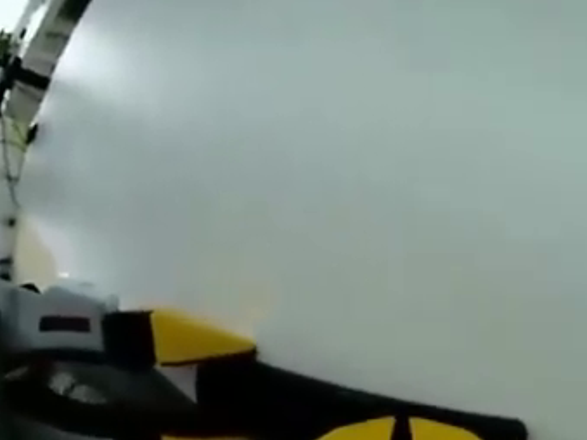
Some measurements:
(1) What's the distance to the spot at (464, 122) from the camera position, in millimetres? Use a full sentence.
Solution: The camera is separated from the spot at (464, 122) by 134 mm.
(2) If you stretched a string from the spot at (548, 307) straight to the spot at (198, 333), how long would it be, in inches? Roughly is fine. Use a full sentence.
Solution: The distance of the spot at (548, 307) from the spot at (198, 333) is about 6 in.
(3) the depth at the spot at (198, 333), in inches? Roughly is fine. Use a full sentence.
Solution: In this image, the depth of the spot at (198, 333) is roughly 6 in.
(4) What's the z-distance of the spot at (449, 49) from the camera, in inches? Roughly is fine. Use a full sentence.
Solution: Relative to the camera, the spot at (449, 49) sits at a depth of 6 in.
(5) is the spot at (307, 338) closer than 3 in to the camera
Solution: No
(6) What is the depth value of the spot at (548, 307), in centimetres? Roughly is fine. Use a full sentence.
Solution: The camera is separated from the spot at (548, 307) by 10 cm.
